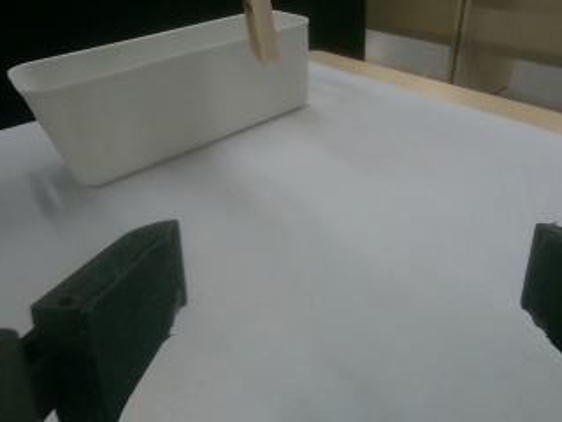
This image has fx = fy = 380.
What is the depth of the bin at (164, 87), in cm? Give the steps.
Actual span ≈ 26.0 cm
Edge pixels: (45, 129), (308, 53)
Span in the image = √((308 − 45)² + (129 − 53)²) = 274 px
Distance from the camera = focal length × actual span / span in the image = 380 × 26.0 / 274 = 36.1 cm
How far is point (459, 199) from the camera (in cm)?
30.3
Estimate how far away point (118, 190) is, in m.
0.34
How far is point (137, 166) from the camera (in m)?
0.36
